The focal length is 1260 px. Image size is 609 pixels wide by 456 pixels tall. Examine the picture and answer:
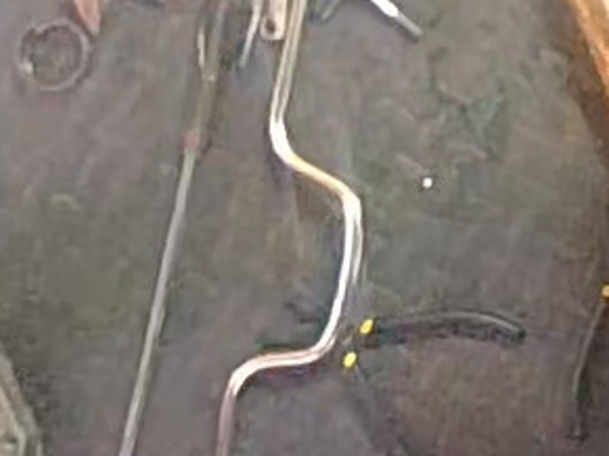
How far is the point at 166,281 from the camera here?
2.789 ft

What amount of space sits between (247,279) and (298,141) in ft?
0.32

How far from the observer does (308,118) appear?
830 mm

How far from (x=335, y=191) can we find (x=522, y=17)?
16.3 cm

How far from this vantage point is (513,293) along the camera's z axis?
797 mm

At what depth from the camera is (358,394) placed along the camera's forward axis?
2.643ft

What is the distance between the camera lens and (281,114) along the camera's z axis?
831 mm

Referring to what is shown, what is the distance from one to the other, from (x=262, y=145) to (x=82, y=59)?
0.445 feet

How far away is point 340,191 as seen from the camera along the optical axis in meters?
0.80

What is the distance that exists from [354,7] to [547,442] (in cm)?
30.6

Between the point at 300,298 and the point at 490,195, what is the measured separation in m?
0.14

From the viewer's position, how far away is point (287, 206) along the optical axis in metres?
0.83

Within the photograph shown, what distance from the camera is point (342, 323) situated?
80.1 cm

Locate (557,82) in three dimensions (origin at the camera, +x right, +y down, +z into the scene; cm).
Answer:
(16.1, -9.2, 78.8)

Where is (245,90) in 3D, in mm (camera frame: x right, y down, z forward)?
(-38, -90, 834)

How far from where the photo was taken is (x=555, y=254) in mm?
790

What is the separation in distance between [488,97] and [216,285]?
21.6 cm

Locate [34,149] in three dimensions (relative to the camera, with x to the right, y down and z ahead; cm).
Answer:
(-18.1, -5.4, 87.1)
